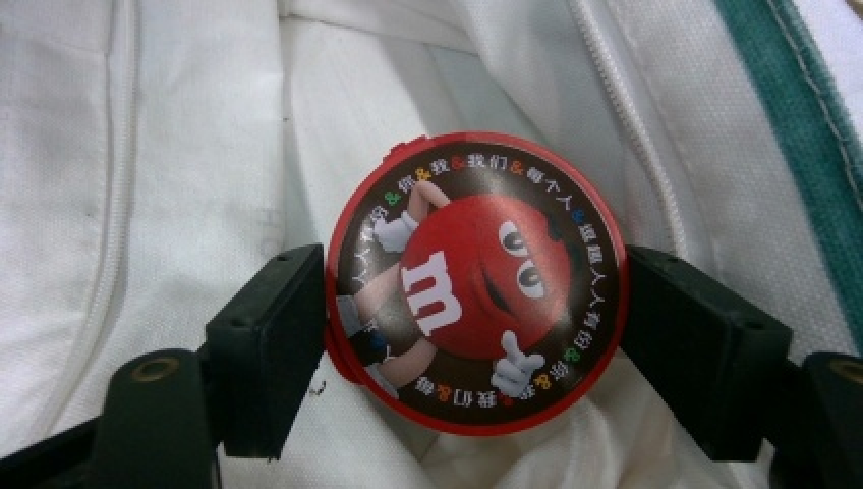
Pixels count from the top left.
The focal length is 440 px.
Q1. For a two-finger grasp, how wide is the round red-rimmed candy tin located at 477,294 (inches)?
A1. About 2.3 inches.

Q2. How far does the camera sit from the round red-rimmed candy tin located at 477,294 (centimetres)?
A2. About 9.0 centimetres.

